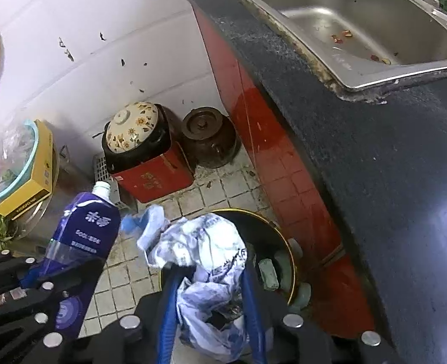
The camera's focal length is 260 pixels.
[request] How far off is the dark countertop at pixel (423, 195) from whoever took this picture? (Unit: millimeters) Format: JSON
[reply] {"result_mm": 164}
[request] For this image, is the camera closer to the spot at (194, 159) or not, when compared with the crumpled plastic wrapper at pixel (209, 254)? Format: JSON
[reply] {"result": false}
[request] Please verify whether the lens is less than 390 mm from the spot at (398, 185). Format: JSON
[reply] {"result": true}
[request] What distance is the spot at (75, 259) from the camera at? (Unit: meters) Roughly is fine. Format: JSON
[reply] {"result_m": 0.15}
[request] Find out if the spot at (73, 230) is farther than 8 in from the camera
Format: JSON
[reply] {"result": false}
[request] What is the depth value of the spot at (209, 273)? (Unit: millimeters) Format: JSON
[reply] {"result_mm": 100}
